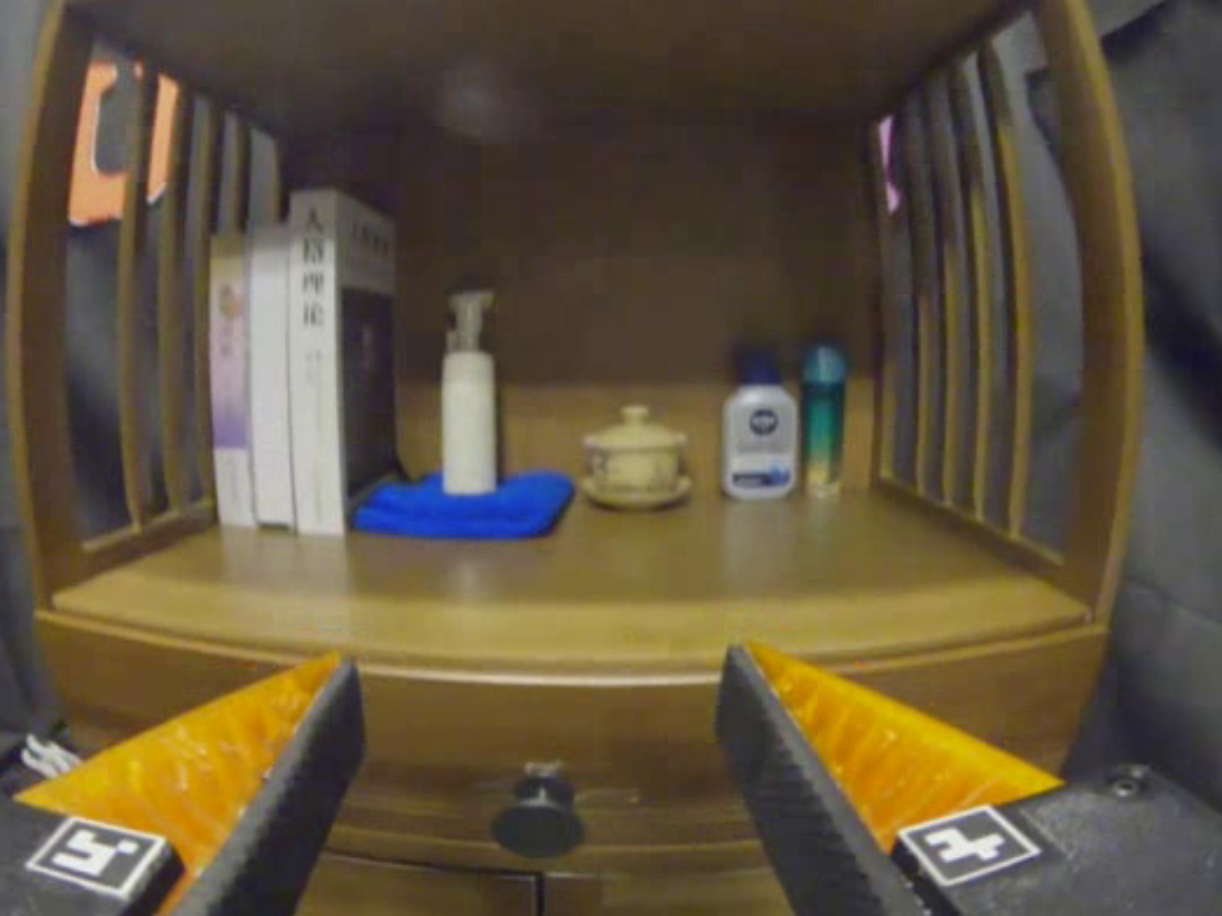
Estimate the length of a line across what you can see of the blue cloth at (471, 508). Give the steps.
Real size ≈ 15.2 cm
Edge pixels: (355, 513), (565, 504)
Size in pixels = √((565 − 355)² + (513 − 504)²) = 210 px
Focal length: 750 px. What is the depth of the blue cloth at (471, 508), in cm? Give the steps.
Distance = focal length × real size ÷ size in pixels = 750 × 15.2 ÷ 210 = 54.3 cm
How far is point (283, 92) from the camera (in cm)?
52.9
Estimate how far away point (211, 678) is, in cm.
29.7
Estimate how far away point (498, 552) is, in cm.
47.0
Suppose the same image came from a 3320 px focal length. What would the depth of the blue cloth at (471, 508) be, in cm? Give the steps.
Distance = focal length × real size ÷ size in pixels = 3320 × 15.2 ÷ 210 = 240.3 cm
